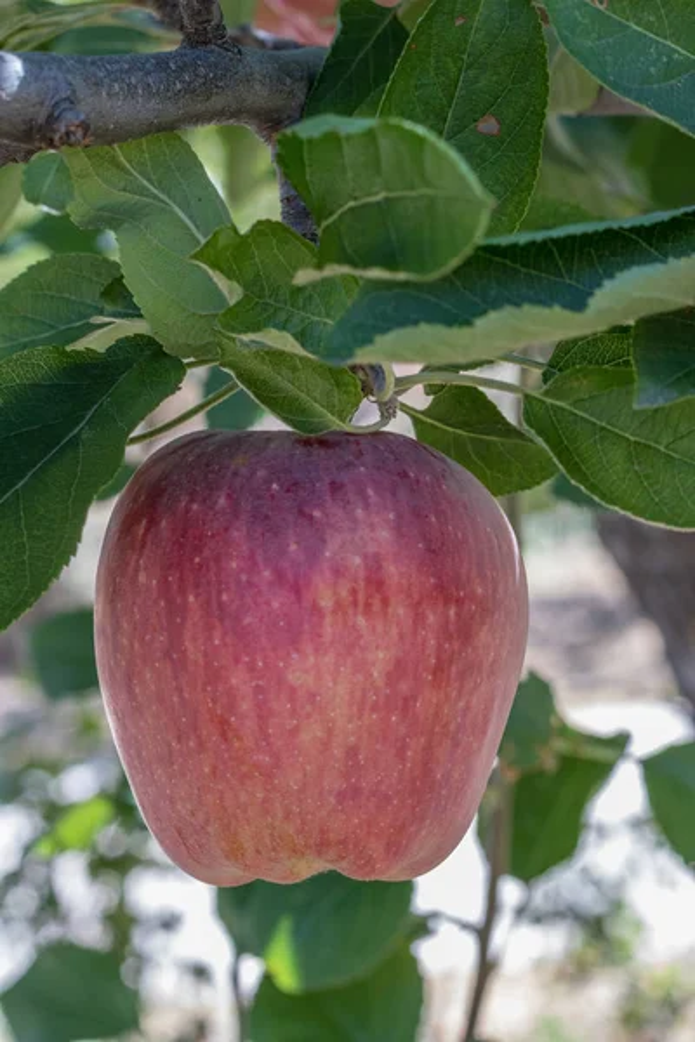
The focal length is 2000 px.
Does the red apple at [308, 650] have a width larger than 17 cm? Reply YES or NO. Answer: NO.
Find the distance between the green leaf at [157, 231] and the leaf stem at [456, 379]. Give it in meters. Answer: 0.060 m.
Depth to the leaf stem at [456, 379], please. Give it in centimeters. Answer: 35.9 cm.
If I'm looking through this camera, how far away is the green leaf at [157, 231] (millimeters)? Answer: 357 mm.
